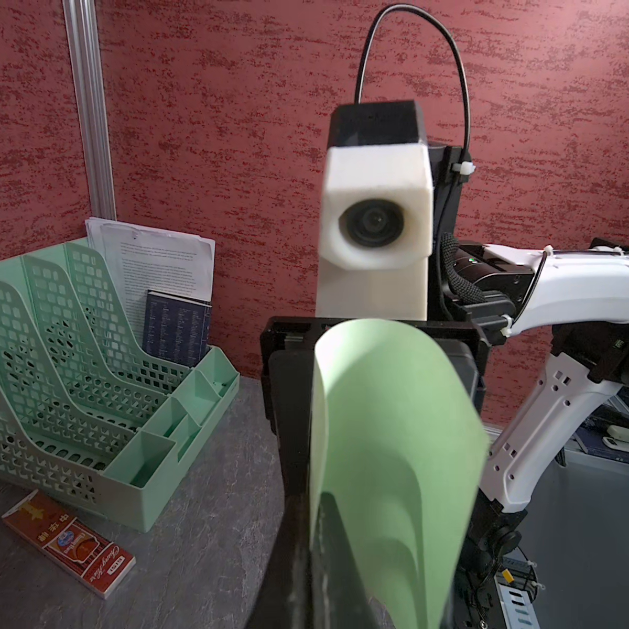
Input: Find the true width of the dark blue booklet at (176, 322). Measure in centimetres.
Output: about 13 cm
Input: Which is closer: the red packet at (43, 522), the paper at (162, 260)?
Output: the red packet
Input: What's the distance from my viewpoint to the dark blue booklet at (176, 322) in centimetres?
Output: about 71 cm
